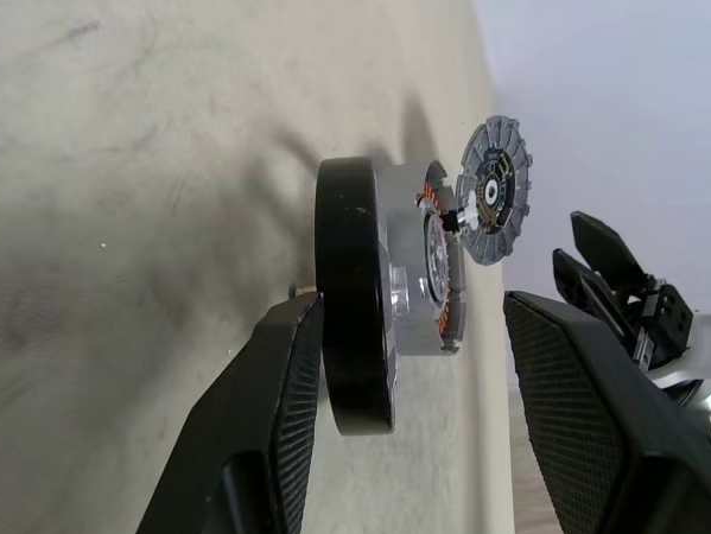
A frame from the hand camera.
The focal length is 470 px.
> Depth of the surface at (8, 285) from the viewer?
Roughly 0.072 meters from the viewpoint.
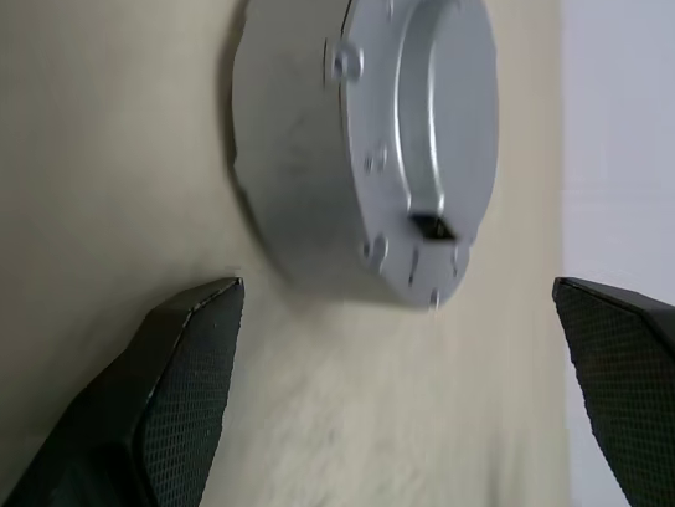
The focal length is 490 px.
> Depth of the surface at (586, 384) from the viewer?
Roughly 0.090 meters from the viewpoint.
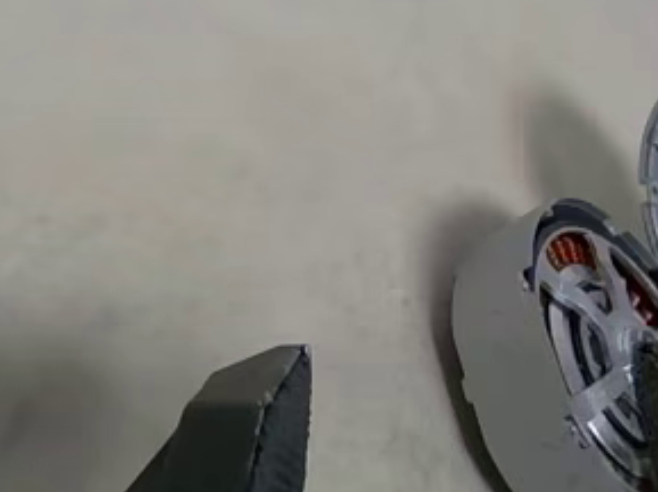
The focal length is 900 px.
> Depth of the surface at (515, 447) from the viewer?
Roughly 0.191 meters from the viewpoint.
